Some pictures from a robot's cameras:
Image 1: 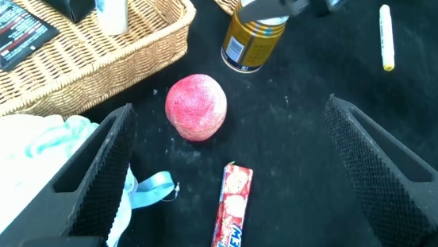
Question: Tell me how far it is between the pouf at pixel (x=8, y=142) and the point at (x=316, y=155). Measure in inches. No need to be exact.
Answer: 12 inches

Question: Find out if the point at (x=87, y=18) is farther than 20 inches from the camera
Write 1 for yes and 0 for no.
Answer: 0

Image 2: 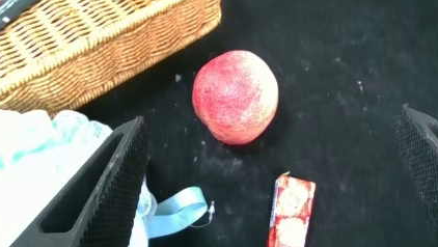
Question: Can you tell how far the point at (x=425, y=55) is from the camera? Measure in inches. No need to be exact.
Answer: 14 inches

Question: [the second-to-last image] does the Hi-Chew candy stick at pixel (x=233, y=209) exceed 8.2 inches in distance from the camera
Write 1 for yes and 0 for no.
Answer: 1

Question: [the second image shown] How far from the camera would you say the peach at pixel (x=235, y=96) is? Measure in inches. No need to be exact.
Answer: 9 inches

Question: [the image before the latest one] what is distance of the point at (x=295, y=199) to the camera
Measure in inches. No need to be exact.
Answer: 12 inches

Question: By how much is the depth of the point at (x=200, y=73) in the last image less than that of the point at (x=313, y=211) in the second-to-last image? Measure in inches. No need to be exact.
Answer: 2 inches

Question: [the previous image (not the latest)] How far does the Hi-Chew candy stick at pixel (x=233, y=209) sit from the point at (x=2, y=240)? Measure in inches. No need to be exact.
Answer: 9 inches

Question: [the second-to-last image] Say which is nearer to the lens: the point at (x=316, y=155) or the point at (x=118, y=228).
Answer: the point at (x=118, y=228)

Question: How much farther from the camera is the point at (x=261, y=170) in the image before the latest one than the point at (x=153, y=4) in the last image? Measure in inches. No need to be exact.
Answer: 2 inches

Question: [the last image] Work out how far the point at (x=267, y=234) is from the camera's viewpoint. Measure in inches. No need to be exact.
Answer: 10 inches

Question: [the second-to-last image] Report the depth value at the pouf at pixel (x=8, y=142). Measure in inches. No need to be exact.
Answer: 7 inches

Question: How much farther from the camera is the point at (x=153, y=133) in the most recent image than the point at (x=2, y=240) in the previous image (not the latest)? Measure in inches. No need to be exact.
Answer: 9 inches

